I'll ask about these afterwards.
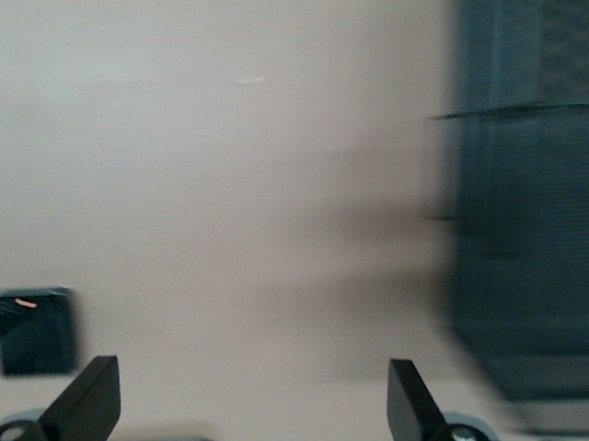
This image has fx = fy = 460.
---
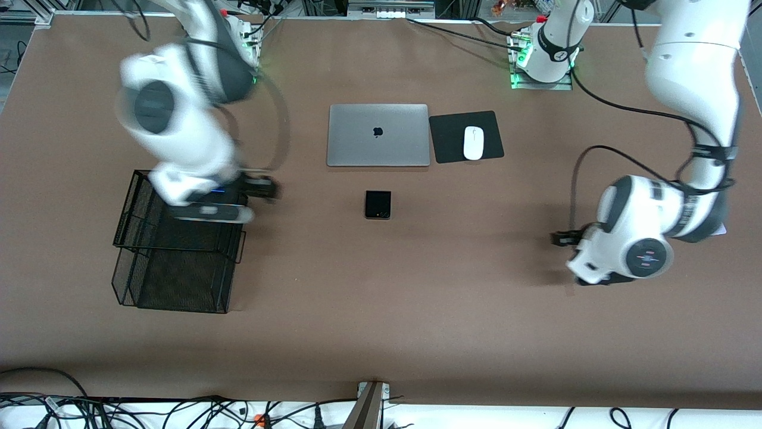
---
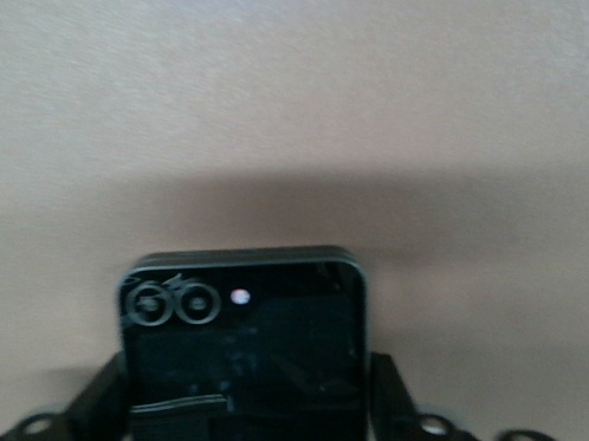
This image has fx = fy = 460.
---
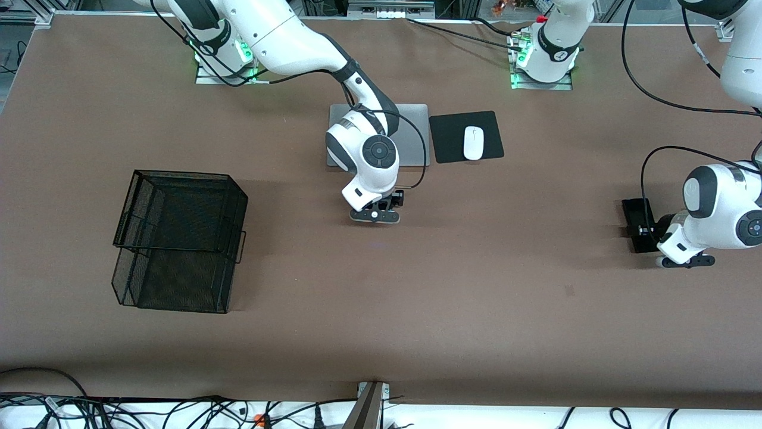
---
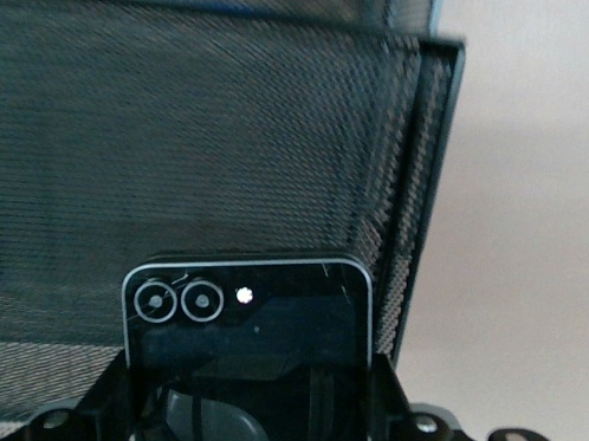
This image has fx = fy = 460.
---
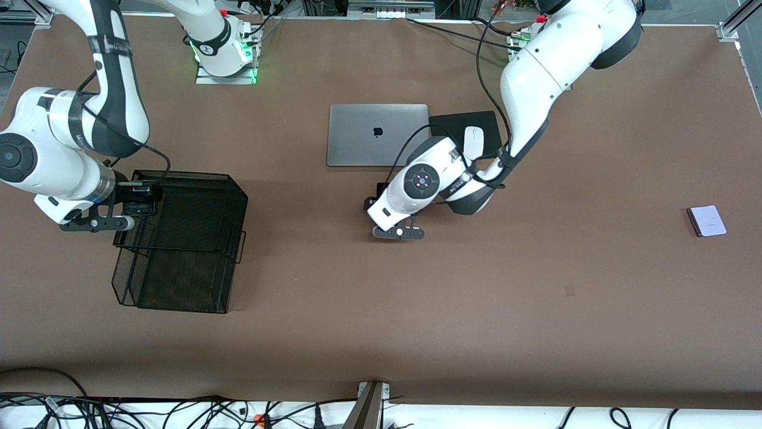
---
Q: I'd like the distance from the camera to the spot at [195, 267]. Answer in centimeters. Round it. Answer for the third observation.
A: 13
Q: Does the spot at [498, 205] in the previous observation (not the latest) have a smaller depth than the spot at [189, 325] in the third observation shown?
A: No.
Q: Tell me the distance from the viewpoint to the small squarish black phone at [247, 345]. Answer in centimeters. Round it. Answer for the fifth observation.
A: 14
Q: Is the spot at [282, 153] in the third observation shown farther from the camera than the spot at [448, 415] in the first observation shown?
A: No.
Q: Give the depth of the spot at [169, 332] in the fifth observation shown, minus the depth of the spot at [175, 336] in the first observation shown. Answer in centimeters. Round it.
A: -29
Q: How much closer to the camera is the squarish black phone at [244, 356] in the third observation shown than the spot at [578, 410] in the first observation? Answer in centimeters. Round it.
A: 16
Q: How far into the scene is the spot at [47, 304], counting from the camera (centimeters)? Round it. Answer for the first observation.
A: 41
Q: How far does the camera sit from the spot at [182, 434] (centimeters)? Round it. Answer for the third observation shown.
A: 14
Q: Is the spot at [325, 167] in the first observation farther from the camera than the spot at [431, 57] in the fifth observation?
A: Yes.
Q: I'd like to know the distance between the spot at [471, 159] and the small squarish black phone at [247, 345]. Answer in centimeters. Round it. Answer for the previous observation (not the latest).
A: 25
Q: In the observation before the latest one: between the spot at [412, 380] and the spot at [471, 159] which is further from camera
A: spot at [412, 380]
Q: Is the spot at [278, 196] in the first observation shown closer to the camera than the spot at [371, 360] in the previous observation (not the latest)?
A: No.
